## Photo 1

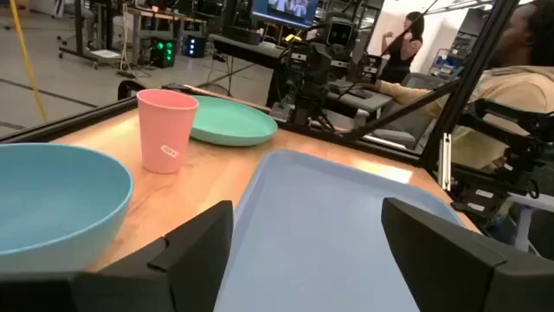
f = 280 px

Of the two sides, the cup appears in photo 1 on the left.
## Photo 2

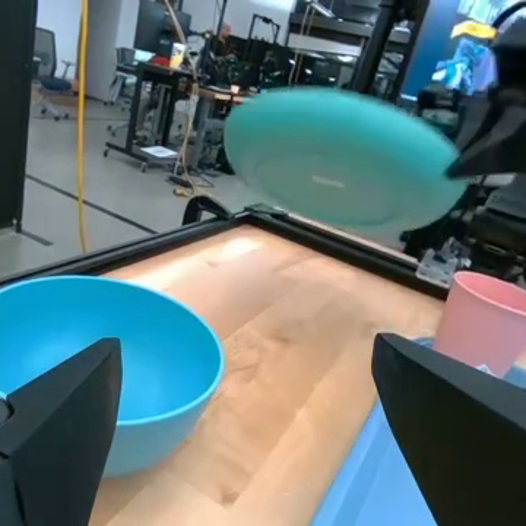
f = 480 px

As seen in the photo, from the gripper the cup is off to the right.
